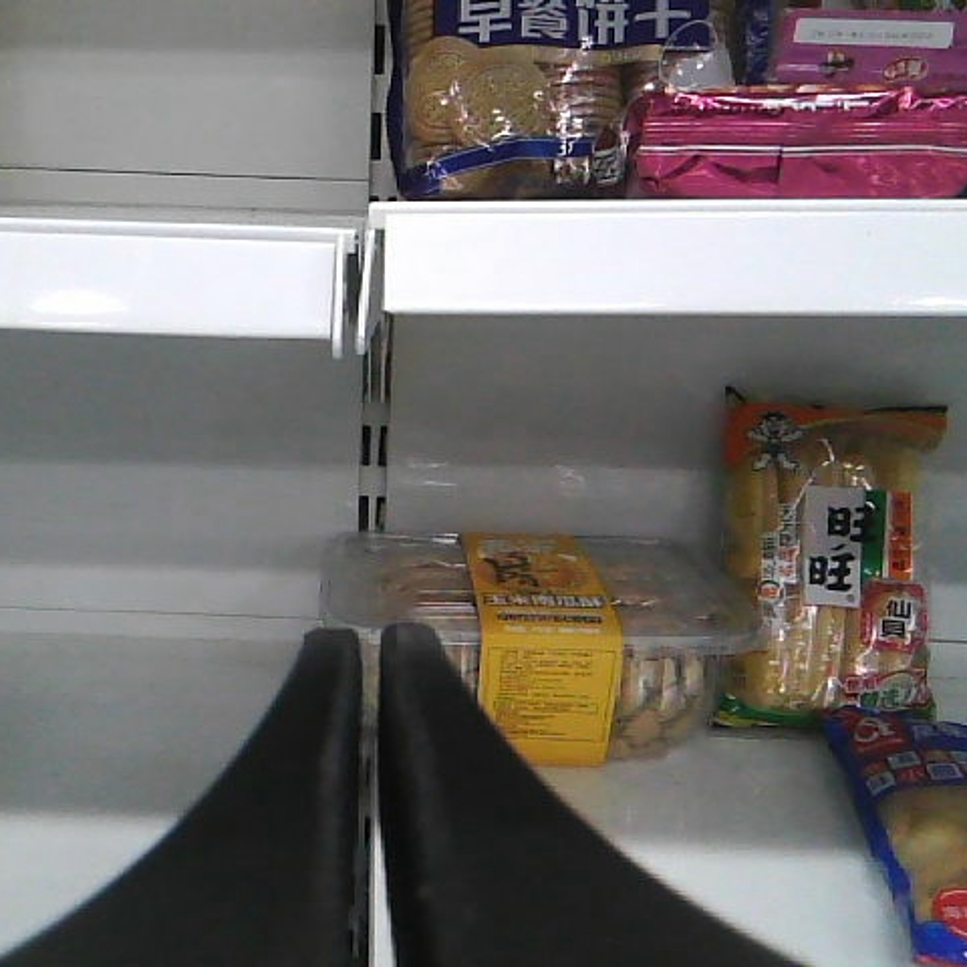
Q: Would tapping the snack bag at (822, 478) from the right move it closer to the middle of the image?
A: Yes.
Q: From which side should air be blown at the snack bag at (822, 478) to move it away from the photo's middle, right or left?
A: Left.
